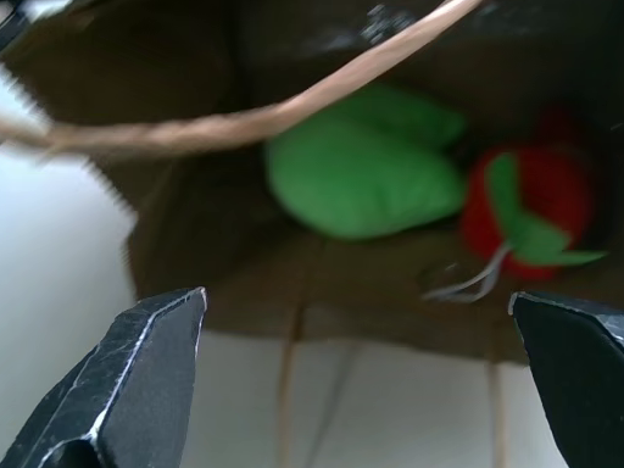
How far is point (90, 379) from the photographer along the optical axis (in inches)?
2.49

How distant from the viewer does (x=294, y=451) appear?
0.183 metres

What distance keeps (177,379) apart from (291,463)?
11.9 cm

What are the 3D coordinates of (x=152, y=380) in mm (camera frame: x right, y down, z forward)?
(-23, 22, 70)

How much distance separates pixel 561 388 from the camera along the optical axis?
82 millimetres

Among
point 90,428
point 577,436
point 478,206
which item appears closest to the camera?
point 90,428

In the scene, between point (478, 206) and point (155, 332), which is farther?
point (478, 206)

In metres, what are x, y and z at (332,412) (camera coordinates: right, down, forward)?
(0.008, 0.071, 0.188)

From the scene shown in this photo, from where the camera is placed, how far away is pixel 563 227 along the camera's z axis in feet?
0.574

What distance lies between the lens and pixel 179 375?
0.083 metres

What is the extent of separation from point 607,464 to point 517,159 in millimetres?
137

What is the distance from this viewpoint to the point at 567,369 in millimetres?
79

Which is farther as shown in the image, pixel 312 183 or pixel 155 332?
pixel 312 183

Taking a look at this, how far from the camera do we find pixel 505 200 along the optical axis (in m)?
0.184

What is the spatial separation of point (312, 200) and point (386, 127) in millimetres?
45

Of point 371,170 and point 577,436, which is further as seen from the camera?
point 371,170

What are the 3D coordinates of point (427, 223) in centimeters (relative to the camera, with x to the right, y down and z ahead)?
(5.3, -0.5, 21.9)

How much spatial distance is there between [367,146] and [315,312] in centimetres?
7.5

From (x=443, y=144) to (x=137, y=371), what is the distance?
0.179 m

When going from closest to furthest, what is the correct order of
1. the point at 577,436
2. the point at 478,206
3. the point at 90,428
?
the point at 90,428, the point at 577,436, the point at 478,206

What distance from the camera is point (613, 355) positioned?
0.221ft

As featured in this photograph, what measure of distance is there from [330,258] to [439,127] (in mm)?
77

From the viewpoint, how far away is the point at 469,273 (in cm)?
20.8
